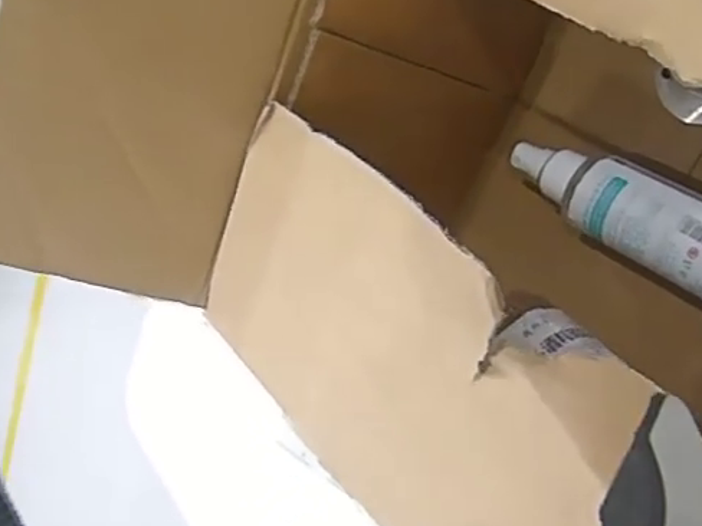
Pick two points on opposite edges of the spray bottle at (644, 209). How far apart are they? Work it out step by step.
Physical span ≈ 3.8 cm
Opposite edges: (623, 254), (661, 177)
Span in pixels = √((661 - 623)² + (254 - 177)²) = 86 px
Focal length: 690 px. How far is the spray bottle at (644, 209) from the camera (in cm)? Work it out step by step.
Depth = focal length × physical span / span in pixels = 690 × 3.8 / 86 = 30.5 cm
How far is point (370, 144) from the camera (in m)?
0.35
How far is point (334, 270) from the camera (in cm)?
28.6
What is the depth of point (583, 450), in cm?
20.7
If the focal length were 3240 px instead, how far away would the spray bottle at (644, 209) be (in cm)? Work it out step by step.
Depth = focal length × physical span / span in pixels = 3240 × 3.8 / 86 = 143.2 cm
